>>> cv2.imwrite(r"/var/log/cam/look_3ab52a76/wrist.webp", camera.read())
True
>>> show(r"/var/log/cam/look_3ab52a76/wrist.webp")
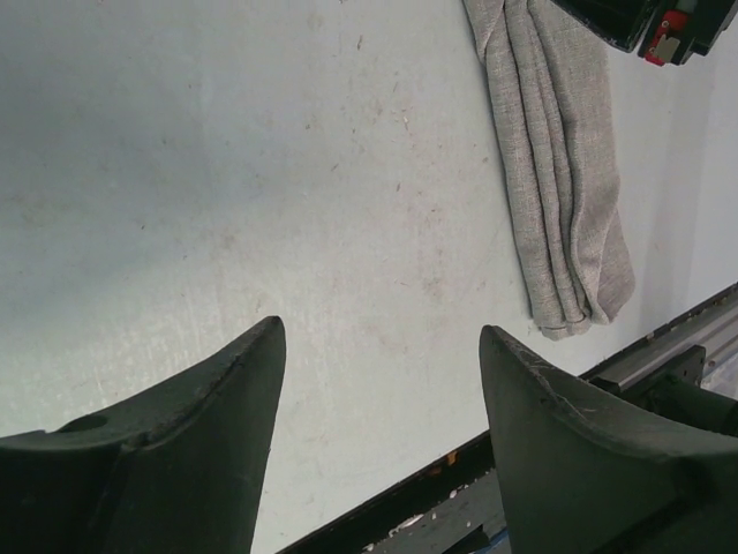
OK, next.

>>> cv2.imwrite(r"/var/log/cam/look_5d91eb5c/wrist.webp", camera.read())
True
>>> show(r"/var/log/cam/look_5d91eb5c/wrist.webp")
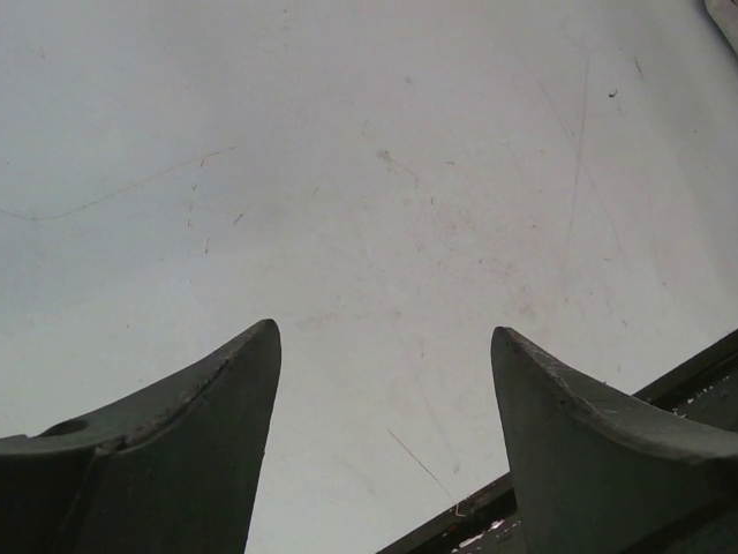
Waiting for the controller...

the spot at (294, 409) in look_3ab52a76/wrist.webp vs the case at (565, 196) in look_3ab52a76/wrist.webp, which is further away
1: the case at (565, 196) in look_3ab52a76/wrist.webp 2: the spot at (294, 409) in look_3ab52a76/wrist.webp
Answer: 1
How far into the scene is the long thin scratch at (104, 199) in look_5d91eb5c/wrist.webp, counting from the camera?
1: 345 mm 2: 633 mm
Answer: 1
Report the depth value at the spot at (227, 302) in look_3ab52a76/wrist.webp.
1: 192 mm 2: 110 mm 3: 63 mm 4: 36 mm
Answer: 1
